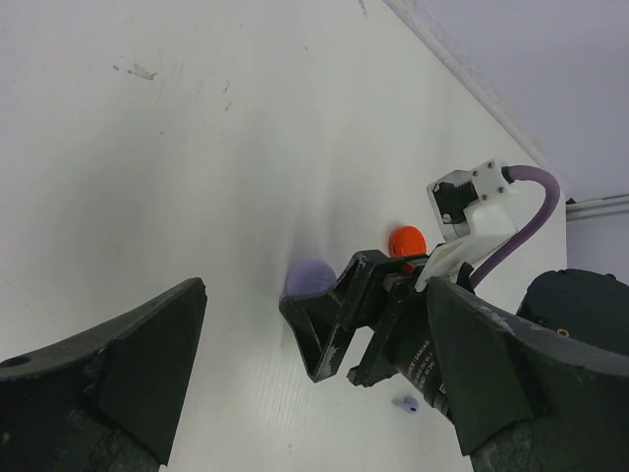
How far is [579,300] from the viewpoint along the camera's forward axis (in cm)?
16.2

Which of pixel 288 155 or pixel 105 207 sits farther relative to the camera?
pixel 288 155

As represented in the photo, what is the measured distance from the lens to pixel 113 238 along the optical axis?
0.803 ft

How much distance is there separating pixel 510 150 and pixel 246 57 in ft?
1.711

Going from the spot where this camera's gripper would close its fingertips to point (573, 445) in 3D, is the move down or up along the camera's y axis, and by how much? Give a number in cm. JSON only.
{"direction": "down", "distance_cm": 1.7}

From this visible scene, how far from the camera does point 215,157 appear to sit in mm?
299

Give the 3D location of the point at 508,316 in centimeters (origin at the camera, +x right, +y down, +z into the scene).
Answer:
(5.0, 2.2, 10.2)

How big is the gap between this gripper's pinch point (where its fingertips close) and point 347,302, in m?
0.089

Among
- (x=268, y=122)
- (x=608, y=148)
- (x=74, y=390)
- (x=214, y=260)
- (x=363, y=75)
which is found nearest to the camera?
(x=74, y=390)

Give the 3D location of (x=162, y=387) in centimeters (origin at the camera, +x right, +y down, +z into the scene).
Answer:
(-4.5, 4.3, 10.8)

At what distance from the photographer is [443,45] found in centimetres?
52.5

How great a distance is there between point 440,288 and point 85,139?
23.4 centimetres

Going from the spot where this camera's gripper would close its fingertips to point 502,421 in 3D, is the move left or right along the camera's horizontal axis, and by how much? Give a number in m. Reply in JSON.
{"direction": "right", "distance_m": 0.044}

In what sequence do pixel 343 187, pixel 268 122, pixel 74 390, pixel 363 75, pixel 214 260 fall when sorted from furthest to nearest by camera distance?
1. pixel 363 75
2. pixel 343 187
3. pixel 268 122
4. pixel 214 260
5. pixel 74 390

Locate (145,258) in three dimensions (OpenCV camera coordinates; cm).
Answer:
(-11.7, 1.5, 25.6)

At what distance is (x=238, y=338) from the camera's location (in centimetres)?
29.2

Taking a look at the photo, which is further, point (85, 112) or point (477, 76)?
point (477, 76)

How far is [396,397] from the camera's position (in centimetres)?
40.0

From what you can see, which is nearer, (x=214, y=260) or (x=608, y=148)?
(x=214, y=260)

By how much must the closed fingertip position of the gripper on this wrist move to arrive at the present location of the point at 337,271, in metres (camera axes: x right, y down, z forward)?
(0.019, 0.016, 0.219)

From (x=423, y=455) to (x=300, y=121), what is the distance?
37.6 centimetres

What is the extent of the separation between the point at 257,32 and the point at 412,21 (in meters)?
0.253

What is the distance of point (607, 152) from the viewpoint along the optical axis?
68.0cm

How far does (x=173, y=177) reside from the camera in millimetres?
276

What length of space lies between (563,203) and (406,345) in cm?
76.4

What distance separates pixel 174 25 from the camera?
0.290 meters

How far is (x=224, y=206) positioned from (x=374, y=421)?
0.832ft
